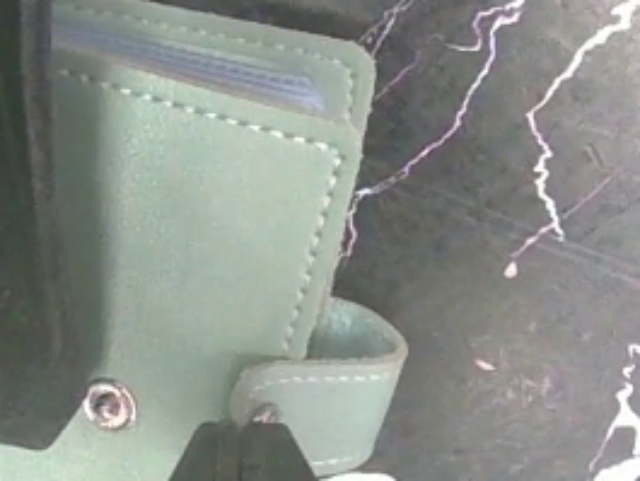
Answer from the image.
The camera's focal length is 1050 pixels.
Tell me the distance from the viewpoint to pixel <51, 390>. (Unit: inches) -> approximately 5.7 in
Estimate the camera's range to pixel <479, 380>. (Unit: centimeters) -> approximately 17.9 cm
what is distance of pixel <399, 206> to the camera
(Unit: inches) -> approximately 6.7 in
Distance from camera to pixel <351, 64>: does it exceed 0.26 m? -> no
